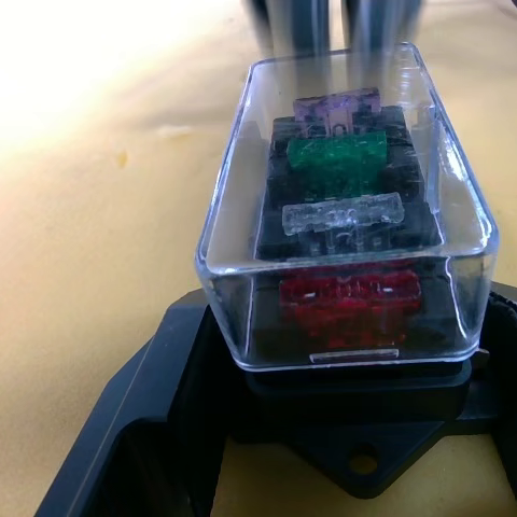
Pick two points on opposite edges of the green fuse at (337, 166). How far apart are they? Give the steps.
True span ~ 1.8 cm
Edges: (293, 171), (386, 162)
Apparent span = sqrt((386 - 293)**2 + (171 - 162)**2) = 93 px
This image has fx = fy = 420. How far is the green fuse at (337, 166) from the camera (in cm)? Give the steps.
Distance from the camera = focal length * true span / apparent span = 420 * 1.8 / 93 = 8.1 cm
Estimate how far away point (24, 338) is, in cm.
10.5
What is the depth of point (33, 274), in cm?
12.1
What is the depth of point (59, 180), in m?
0.15
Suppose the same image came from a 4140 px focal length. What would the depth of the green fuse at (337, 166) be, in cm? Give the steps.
Distance from the camera = focal length * true span / apparent span = 4140 * 1.8 / 93 = 80.1 cm
